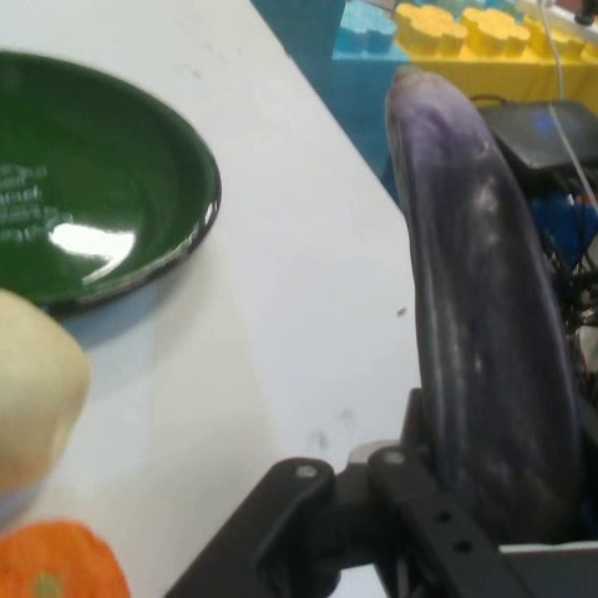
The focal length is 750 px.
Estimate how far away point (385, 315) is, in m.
0.422
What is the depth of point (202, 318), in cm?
38.2
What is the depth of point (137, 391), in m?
0.338
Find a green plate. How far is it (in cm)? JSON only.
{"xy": [141, 243], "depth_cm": 40.3}
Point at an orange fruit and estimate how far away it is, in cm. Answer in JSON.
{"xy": [41, 567], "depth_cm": 22.0}
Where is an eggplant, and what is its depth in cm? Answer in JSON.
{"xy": [482, 312], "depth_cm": 16.0}
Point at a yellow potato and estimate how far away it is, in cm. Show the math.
Pixel: (4, 388)
Endpoints: (21, 298), (21, 487)
Apparent size = 487 − 298 = 189 px
Real size ≈ 6.8 cm
Distance = focal length × real size / apparent size = 750 × 6.8 / 189 = 27.0 cm
